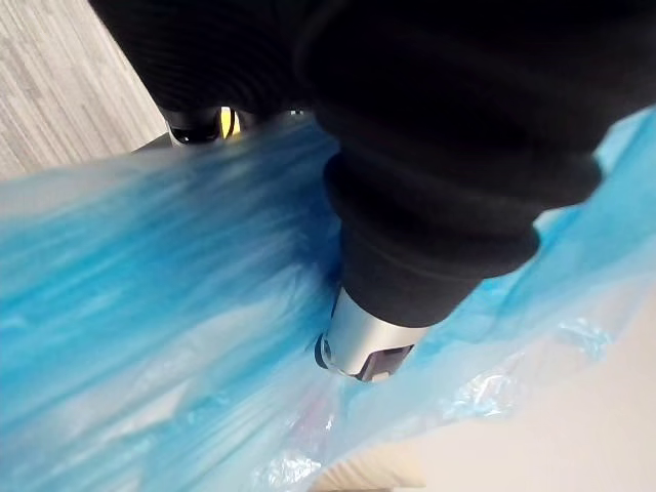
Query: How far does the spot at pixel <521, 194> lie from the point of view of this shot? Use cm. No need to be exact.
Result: 5 cm
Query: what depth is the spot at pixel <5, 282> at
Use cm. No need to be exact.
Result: 13 cm
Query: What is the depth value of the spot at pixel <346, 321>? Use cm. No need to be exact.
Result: 11 cm
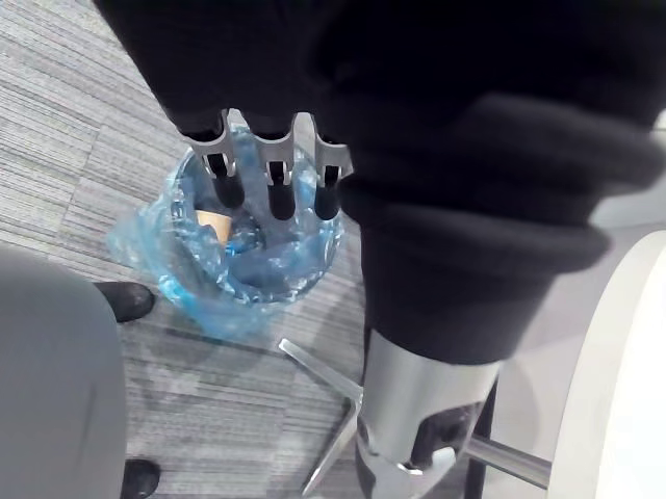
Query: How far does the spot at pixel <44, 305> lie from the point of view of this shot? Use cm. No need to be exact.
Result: 15 cm
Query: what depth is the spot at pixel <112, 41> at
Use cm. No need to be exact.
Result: 53 cm
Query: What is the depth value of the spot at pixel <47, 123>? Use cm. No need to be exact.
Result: 48 cm
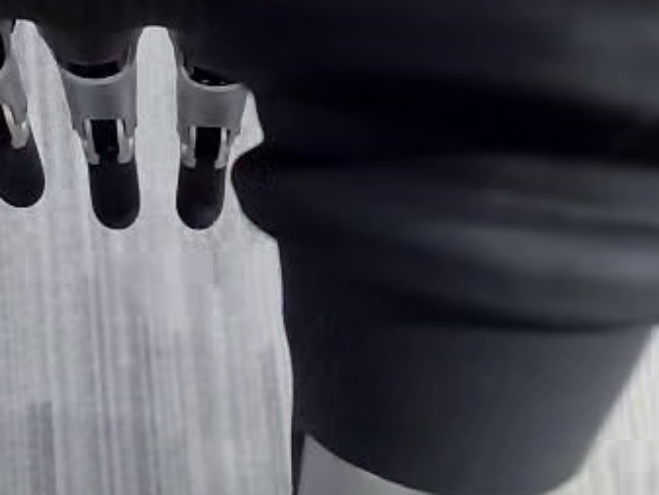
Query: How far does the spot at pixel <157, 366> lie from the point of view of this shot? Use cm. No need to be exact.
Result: 60 cm
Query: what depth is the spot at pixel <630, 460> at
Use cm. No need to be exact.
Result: 100 cm
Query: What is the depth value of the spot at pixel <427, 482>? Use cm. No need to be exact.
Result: 10 cm
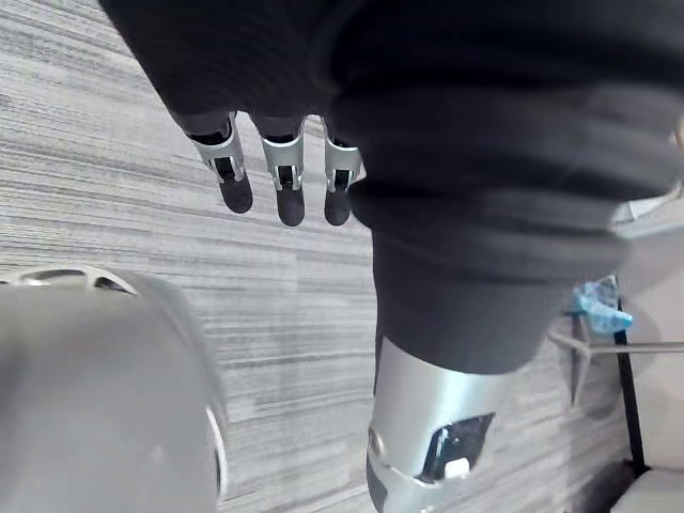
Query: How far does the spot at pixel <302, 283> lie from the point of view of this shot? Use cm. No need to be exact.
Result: 70 cm
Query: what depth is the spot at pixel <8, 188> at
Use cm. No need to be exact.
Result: 45 cm
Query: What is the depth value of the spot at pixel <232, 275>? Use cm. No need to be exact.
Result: 61 cm
